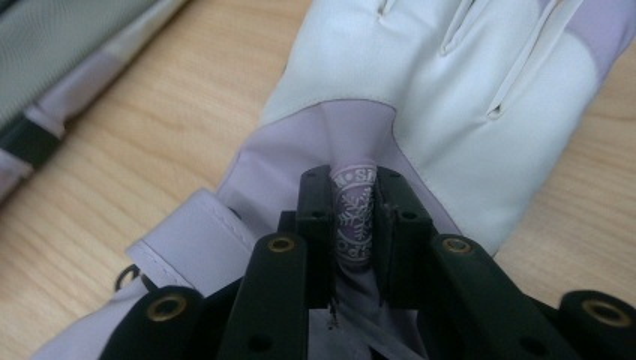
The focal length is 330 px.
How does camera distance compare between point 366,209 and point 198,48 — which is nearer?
point 366,209

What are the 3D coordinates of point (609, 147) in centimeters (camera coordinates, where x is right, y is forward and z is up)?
(12.3, 13.6, 1.4)

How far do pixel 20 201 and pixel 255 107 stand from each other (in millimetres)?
110

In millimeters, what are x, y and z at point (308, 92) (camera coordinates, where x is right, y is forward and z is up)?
(-3, 113, 31)

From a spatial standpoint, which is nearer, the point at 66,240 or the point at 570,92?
the point at 570,92

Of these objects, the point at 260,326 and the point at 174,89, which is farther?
the point at 174,89

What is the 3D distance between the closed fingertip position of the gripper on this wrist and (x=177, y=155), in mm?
81

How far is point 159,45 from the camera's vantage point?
0.168 metres

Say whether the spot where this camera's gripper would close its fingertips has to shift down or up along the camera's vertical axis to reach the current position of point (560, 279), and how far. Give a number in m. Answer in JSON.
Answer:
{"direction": "down", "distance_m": 0.028}

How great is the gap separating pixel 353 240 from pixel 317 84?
54 mm

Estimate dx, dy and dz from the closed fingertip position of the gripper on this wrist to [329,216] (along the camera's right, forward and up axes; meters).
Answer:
(-0.006, -0.036, 0.000)

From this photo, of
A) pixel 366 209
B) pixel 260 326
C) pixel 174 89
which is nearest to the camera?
pixel 260 326

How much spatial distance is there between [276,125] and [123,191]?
76 mm

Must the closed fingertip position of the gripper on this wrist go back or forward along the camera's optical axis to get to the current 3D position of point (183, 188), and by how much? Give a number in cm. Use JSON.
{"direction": "forward", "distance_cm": 2.7}

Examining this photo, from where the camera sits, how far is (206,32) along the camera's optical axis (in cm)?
17.1

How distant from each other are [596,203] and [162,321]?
15.5 cm

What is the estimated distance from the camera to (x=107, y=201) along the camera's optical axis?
13.8 centimetres

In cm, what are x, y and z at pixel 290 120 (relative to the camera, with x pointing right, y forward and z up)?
(-0.9, 11.4, 2.1)

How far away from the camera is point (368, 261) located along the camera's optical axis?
9.0cm

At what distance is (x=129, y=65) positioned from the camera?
16.4 cm

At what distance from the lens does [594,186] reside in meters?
0.130

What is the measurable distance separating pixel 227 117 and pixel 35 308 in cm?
10.6

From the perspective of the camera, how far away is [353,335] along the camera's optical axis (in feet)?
0.257

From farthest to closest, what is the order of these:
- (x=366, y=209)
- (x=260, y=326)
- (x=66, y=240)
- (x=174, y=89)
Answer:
(x=174, y=89)
(x=66, y=240)
(x=366, y=209)
(x=260, y=326)

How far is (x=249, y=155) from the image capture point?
0.120m

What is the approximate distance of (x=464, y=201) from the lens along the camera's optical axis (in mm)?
105

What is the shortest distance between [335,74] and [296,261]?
67 millimetres
